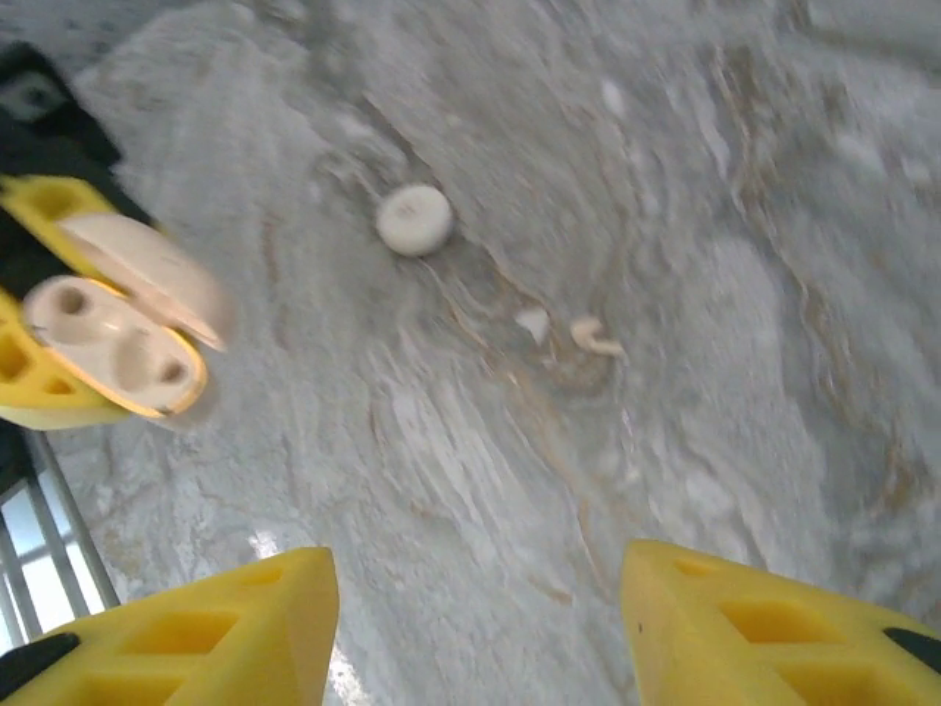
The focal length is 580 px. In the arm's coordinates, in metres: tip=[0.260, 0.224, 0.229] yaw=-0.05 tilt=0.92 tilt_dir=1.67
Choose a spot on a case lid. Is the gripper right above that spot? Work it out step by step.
Case lid: pixel (168, 286)
Going straight down, the gripper lands at: (565, 613)
Gap right in the image ≈ -0.077 m
Gap up in the image ≈ 0.068 m
Image right, in the arm's axes = (cos(yaw), sin(yaw)) = (cos(-0.05), sin(-0.05)) = (0.999, -0.050)
Image up, in the arm's axes = (-sin(yaw), cos(yaw)) = (0.050, 0.999)
Move = gap right * image right + gap up * image up = -0.077 * (0.999, -0.050) + 0.068 * (0.050, 0.999) = (-0.074, 0.072) m
Goal = tip + move = (0.260, 0.224) + (-0.074, 0.072) = (0.186, 0.296) m
Distance to move = sqrt((-0.074)^2 + 0.072^2) = 0.103 m
Lined up (within 0.02 m)? 0.103 >= 0.02, so no
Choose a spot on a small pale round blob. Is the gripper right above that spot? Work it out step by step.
Small pale round blob: pixel (413, 216)
Going straight down, the gripper lands at: (565, 613)
Gap right in the image ≈ -0.075 m
Gap up in the image ≈ 0.235 m
Image right, in the arm's axes = (cos(yaw), sin(yaw)) = (cos(-0.05), sin(-0.05)) = (0.999, -0.050)
Image up, in the arm's axes = (-sin(yaw), cos(yaw)) = (0.050, 0.999)
Move = gap right * image right + gap up * image up = -0.075 * (0.999, -0.050) + 0.235 * (0.050, 0.999) = (-0.063, 0.239) m
Goal = tip + move = (0.260, 0.224) + (-0.063, 0.239) = (0.197, 0.463) m
Distance to move = sqrt((-0.063)^2 + 0.239^2) = 0.247 m
Lined up (within 0.02 m)? 0.247 >= 0.02, so no
